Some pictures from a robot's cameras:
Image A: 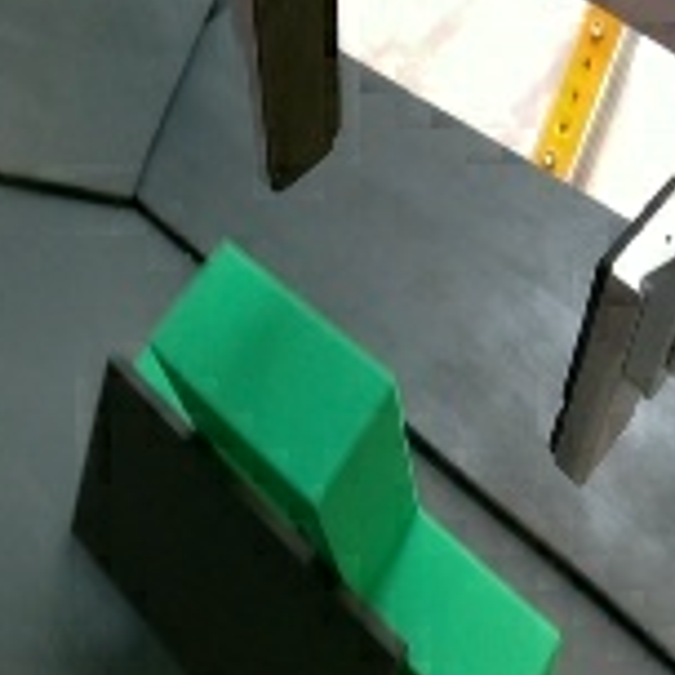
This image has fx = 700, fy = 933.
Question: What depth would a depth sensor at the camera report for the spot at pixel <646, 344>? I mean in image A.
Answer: Approximately 0.102 metres

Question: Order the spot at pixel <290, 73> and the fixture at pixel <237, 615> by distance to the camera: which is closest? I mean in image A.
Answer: The spot at pixel <290, 73>

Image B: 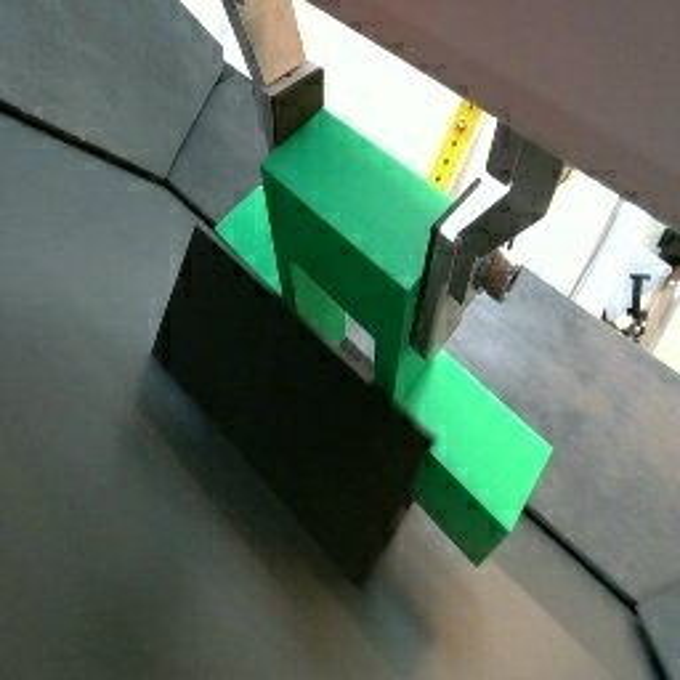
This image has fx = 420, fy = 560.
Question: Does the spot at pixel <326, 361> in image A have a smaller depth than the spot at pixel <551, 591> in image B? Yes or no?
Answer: Yes

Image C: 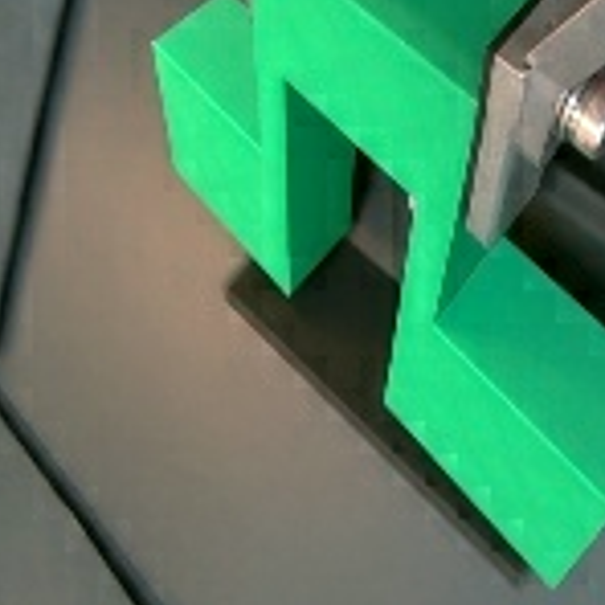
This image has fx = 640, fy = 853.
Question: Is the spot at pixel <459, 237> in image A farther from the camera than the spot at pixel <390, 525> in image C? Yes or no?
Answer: Yes

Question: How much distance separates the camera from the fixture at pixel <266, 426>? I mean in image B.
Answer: Approximately 0.163 metres

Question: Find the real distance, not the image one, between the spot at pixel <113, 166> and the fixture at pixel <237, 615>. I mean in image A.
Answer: Approximately 0.414 metres

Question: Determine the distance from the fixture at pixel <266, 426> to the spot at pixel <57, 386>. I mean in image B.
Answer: Approximately 0.072 metres

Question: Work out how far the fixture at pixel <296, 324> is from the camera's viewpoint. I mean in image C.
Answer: Approximately 0.220 metres

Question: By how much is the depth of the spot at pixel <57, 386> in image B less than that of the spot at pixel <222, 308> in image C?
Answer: 0.146 metres

